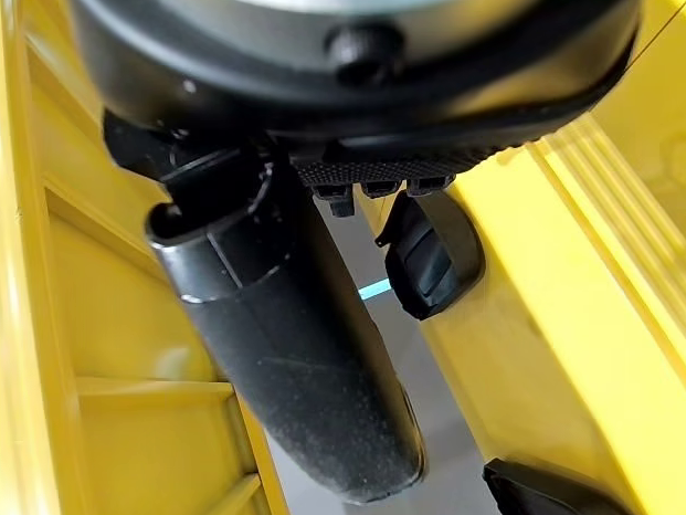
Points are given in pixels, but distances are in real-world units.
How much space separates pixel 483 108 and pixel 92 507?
0.914 feet

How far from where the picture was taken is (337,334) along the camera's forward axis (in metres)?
0.075

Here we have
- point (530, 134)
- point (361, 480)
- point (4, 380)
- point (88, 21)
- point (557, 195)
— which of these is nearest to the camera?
point (88, 21)

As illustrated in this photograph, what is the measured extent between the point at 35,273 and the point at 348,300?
258 millimetres

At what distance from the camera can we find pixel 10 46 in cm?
30.0

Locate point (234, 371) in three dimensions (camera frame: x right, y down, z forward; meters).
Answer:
(-0.024, 0.025, 0.073)

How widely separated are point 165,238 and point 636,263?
0.287 metres

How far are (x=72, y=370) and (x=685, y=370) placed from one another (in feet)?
1.309

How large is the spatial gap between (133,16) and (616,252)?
0.968ft

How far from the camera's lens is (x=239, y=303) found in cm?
6.4

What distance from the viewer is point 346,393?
0.081m

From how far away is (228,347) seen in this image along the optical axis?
0.227 ft

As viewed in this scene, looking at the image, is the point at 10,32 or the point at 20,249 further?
the point at 10,32

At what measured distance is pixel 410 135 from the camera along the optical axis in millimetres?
59

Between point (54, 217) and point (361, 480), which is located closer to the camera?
point (361, 480)

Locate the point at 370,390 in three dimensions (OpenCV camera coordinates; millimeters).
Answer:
(7, 34, 85)

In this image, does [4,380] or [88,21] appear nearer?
[88,21]

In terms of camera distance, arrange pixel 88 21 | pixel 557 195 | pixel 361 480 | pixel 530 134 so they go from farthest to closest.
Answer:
pixel 557 195
pixel 361 480
pixel 530 134
pixel 88 21

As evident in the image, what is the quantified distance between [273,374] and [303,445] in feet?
0.083

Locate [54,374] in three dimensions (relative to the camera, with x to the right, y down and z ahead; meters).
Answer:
(-0.182, 0.074, 0.206)

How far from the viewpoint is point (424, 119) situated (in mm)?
56

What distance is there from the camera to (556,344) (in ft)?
1.055

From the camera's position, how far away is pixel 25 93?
288mm
